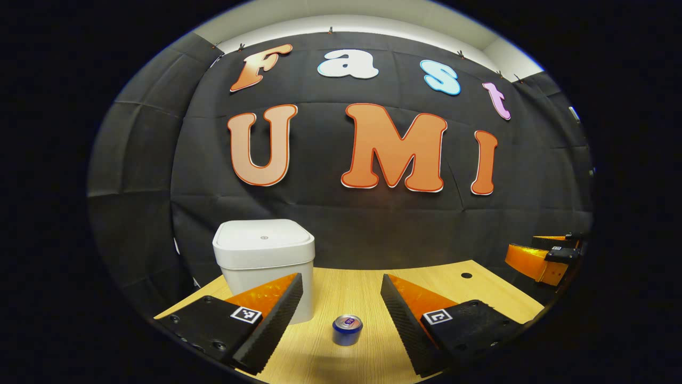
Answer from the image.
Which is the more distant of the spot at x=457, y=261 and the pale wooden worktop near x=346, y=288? the spot at x=457, y=261
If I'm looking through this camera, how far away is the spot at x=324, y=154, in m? 0.552 meters
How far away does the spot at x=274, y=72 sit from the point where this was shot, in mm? 524 millimeters
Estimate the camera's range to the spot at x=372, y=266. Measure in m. 0.661 meters
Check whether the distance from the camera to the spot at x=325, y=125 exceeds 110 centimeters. nope
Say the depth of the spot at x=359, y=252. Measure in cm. 64.2 centimeters
